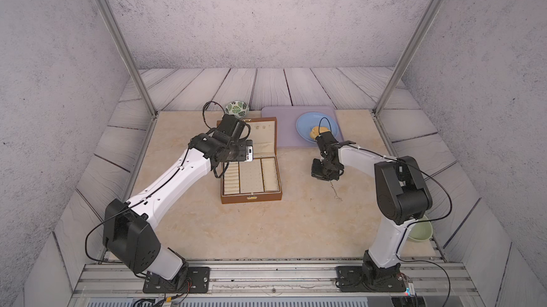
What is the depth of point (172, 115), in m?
1.25
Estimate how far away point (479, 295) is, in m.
0.72
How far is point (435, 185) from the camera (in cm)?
88.7
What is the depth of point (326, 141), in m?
0.82
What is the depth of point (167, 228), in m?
0.86
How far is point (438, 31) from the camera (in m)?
0.87
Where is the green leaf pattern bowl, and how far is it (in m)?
(239, 108), 1.217 m
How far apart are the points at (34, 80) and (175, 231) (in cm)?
61.7
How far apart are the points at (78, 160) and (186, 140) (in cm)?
45.6
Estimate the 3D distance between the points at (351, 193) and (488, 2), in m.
0.73
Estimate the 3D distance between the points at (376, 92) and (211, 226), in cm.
99.0
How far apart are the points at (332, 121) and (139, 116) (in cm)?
92.8
